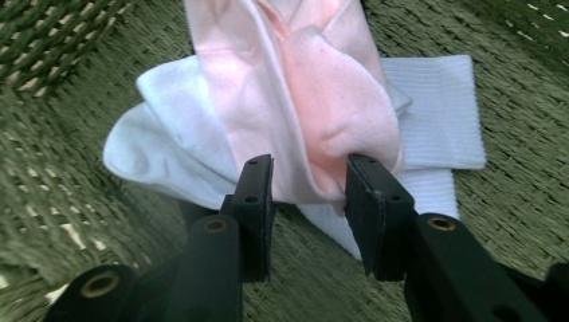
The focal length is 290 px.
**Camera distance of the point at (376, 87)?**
That's 3.7 inches.

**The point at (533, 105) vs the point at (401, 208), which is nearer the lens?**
I'd say the point at (401, 208).

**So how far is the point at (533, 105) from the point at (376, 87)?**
Somewhere around 5.8 inches.

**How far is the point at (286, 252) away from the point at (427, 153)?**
Straight line: 4.1 inches.

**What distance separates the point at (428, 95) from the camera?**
Approximately 6.8 inches.

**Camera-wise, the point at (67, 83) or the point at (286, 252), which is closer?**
The point at (286, 252), I think.

